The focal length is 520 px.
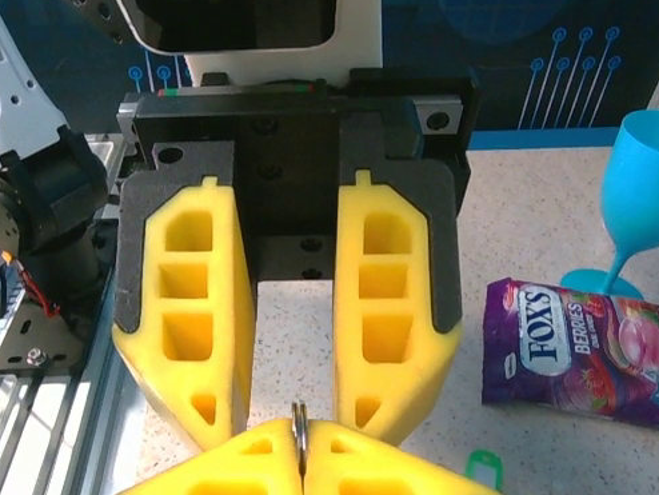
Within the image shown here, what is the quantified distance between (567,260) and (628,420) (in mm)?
193

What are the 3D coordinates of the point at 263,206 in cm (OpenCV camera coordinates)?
(-1.9, -1.2, 14.9)

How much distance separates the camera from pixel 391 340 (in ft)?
0.371

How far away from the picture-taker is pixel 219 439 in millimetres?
98

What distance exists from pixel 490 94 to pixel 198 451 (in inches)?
29.31

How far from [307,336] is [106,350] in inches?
6.63

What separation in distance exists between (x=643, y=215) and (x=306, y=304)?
0.277m

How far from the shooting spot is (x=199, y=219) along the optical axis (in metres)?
0.119

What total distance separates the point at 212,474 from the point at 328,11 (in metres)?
0.088

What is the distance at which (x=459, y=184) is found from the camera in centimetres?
15.6

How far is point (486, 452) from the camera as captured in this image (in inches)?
14.46

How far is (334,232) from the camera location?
0.158m

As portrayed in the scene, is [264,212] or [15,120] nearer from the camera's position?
[264,212]

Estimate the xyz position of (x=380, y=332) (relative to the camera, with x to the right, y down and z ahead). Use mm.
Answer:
(11, 18, 111)

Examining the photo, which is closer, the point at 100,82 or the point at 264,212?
the point at 264,212

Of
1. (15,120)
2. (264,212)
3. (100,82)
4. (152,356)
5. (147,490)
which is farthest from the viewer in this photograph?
(100,82)

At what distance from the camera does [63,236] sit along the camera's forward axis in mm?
400

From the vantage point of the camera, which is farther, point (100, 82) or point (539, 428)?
point (100, 82)

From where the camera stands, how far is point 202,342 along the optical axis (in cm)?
11.3

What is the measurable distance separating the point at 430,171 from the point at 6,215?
1.131ft

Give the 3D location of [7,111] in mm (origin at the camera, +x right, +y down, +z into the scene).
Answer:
(-221, -94, 344)

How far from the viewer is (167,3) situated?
9.8 cm

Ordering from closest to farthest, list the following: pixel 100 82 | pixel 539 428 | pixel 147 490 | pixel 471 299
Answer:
pixel 147 490, pixel 539 428, pixel 471 299, pixel 100 82
